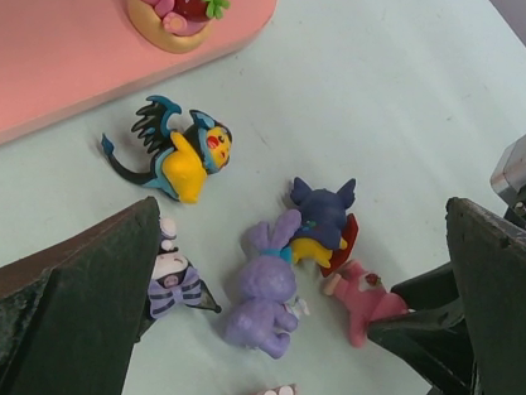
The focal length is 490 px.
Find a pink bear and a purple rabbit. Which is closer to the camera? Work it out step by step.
Pink bear: pixel (358, 287), depth ≈ 33.7 cm
Purple rabbit: pixel (266, 277), depth ≈ 29.1 cm
Compare the depths: 29.1 < 33.7
Closer: purple rabbit
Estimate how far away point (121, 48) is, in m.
0.328
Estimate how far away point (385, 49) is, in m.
0.530
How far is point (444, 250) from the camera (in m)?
0.431
